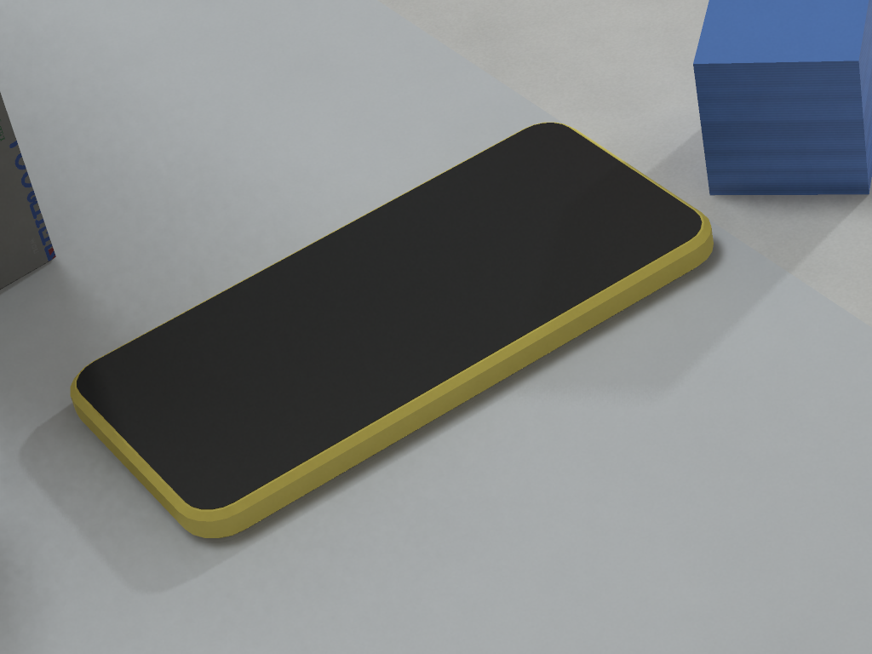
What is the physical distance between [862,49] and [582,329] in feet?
0.300

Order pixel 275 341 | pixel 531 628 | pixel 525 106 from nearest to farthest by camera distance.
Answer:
pixel 531 628
pixel 275 341
pixel 525 106

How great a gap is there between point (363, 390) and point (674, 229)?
0.084 meters

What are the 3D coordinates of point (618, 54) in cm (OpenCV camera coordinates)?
(4.8, -7.2, 65.1)

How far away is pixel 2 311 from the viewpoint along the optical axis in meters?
0.609

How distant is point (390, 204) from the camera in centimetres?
60.1

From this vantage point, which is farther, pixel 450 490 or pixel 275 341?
pixel 275 341

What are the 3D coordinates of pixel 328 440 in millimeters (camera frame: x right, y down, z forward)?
(-23, 25, 538)

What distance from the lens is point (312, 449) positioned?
536 millimetres

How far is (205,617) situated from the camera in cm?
51.4

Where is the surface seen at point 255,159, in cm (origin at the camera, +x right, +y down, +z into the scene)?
(-4.7, -4.3, 64.1)

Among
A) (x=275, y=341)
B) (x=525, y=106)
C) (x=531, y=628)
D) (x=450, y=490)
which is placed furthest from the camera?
(x=525, y=106)

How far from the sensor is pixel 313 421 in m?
0.543

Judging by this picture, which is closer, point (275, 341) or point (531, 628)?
point (531, 628)

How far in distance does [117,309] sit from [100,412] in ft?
0.161

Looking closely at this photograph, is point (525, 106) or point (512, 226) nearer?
point (512, 226)

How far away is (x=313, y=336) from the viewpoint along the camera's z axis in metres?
0.566

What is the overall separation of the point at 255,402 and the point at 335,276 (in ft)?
0.149

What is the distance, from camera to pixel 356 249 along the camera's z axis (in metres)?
0.590

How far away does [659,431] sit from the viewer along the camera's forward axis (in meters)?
0.534

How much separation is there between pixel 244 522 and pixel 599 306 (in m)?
0.096

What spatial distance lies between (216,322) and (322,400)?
0.042 metres

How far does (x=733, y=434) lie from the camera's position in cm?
52.9
